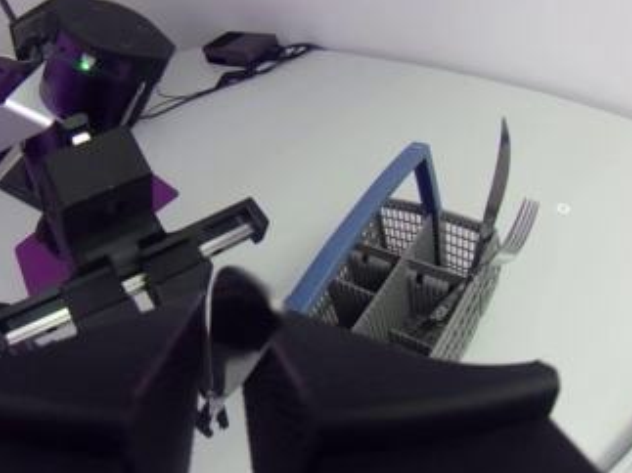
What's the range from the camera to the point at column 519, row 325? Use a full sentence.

The point at column 519, row 325 is at a depth of 456 millimetres.

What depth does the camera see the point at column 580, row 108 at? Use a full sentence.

The distance from the camera to the point at column 580, row 108 is 664 millimetres.

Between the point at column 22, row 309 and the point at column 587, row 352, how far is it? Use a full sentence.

Taking depth into account, the point at column 587, row 352 and the point at column 22, row 309 are 499 millimetres apart.

